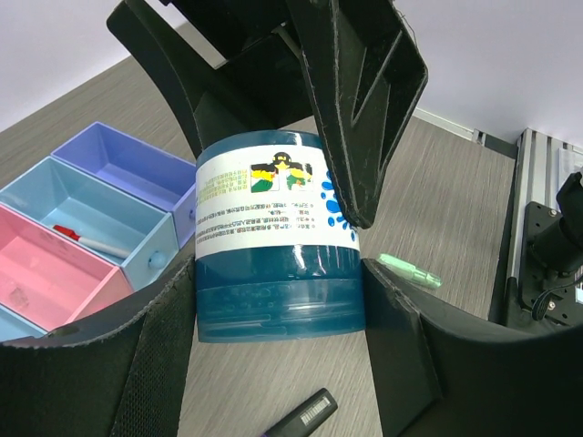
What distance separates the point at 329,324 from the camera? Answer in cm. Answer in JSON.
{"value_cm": 11.3}
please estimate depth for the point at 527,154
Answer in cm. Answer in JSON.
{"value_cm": 65.3}
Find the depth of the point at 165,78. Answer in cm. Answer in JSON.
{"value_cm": 16.9}
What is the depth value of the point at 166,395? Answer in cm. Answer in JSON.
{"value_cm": 9.8}
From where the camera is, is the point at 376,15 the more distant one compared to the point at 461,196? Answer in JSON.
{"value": false}
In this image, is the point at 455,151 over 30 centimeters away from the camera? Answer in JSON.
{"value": true}
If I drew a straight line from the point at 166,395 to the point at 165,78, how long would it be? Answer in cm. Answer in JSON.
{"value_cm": 13.8}
